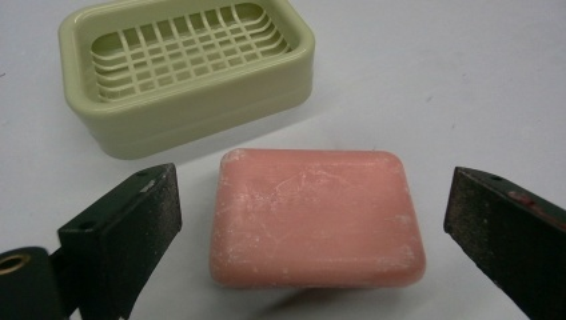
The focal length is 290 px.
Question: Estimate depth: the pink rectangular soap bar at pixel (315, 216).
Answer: 0.103 m

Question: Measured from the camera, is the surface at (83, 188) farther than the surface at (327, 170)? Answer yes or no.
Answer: yes

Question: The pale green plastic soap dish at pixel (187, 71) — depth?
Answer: 0.157 m

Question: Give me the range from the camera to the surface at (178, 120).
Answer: 0.139 m

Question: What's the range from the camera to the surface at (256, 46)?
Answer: 0.175 m

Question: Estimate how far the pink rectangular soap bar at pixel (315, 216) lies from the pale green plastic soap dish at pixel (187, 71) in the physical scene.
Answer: 0.108 m

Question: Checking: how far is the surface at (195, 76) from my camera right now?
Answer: 0.156 m

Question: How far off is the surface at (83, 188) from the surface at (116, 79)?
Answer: 0.059 m

